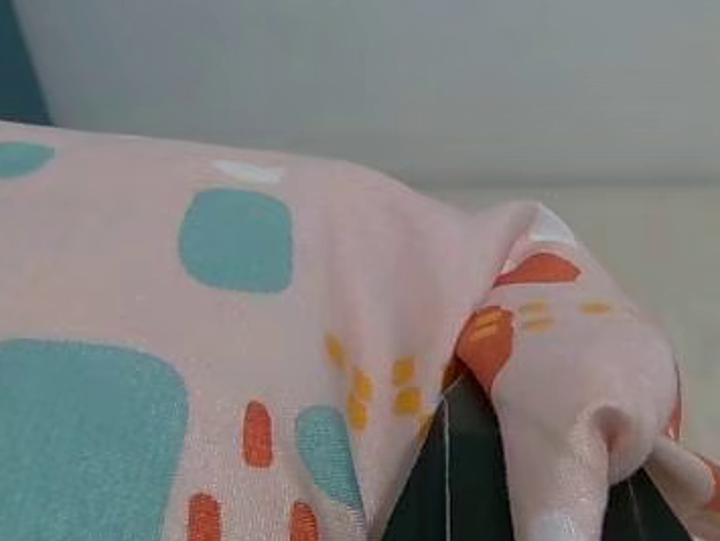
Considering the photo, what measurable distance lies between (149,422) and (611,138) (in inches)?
35.57

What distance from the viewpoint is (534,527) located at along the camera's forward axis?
67 millimetres

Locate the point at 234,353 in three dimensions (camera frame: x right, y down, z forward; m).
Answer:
(-0.013, 0.009, 0.087)

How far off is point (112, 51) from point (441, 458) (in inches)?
36.67

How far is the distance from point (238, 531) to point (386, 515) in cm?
1.6

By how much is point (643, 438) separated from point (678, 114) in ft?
2.936

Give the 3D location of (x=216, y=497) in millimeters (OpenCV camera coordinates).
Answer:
(-13, 20, 74)

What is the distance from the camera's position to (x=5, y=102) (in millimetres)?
791

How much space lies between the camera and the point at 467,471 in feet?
0.250

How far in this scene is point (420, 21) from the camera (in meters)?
0.881

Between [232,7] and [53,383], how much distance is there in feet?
2.910

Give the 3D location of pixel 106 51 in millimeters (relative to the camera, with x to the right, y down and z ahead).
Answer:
(-274, -239, 927)

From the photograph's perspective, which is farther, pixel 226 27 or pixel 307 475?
pixel 226 27

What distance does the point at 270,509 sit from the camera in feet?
0.247

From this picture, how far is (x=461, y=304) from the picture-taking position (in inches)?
4.39

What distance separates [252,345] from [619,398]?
0.127ft

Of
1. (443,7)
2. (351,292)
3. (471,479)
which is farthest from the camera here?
(443,7)

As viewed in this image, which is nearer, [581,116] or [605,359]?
[605,359]

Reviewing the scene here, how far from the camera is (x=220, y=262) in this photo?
9.9cm

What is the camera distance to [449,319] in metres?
0.109

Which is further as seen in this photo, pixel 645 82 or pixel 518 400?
pixel 645 82

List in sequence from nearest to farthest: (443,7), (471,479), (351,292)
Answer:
(471,479) → (351,292) → (443,7)

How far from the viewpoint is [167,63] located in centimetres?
94.6
